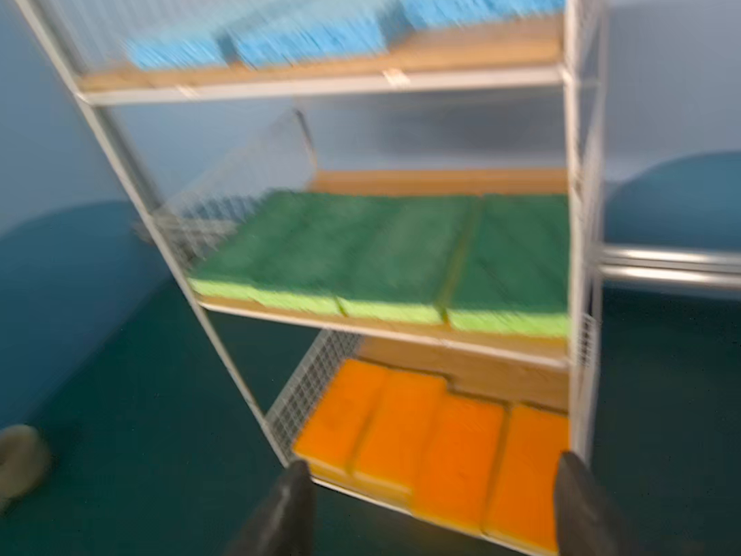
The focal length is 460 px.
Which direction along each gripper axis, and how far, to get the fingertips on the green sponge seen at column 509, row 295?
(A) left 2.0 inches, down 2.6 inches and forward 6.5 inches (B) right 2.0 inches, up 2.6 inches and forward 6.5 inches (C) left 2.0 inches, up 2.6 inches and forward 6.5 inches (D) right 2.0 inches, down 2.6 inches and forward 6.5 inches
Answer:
(D) right 2.0 inches, down 2.6 inches and forward 6.5 inches
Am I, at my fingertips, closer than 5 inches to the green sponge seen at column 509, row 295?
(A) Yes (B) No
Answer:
(B) No
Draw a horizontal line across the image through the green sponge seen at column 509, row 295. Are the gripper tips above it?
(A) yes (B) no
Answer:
(B) no
